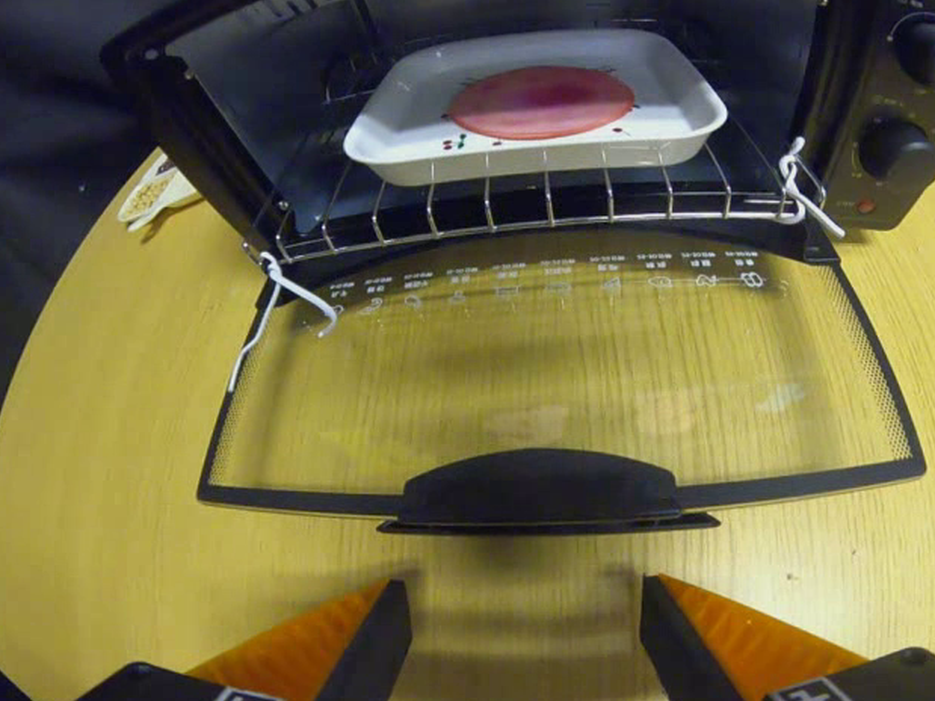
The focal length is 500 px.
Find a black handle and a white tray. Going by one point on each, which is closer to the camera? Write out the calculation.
Black handle: at (544, 488), depth ≈ 15.8 cm
White tray: at (407, 138), depth ≈ 18.5 cm
Compare the depths: 15.8 < 18.5
Closer to the camera: black handle
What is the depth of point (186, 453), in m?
0.227
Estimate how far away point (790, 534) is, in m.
0.174
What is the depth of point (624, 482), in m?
0.155
